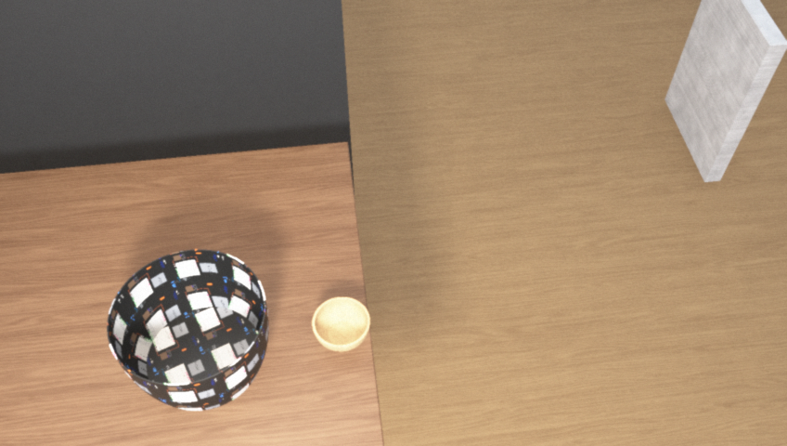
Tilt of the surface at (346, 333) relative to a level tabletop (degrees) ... 0
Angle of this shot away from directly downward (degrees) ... 38
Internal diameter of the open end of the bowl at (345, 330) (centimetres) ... 8
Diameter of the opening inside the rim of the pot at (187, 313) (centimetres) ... 20
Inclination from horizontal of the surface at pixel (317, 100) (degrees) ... 90
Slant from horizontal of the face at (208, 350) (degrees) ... 0
